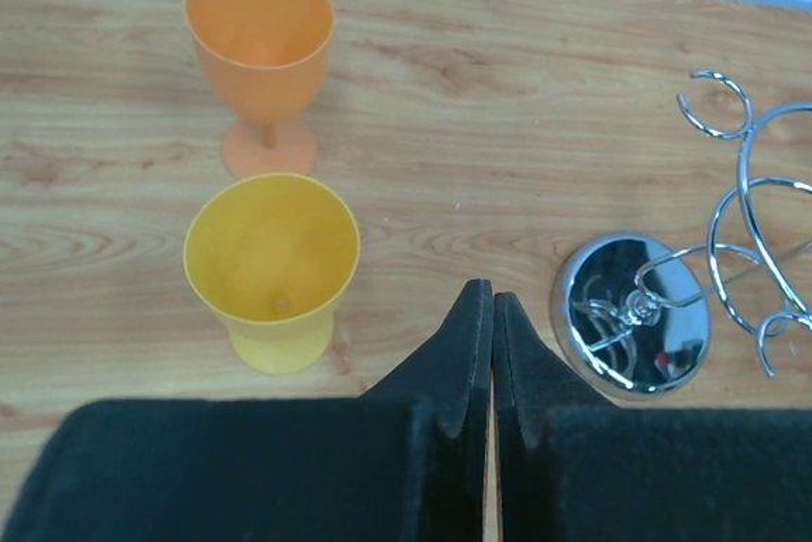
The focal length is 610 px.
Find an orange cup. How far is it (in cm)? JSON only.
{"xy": [257, 4], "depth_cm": 39.4}
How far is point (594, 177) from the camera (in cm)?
58.5
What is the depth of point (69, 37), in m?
0.49
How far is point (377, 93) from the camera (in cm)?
55.1
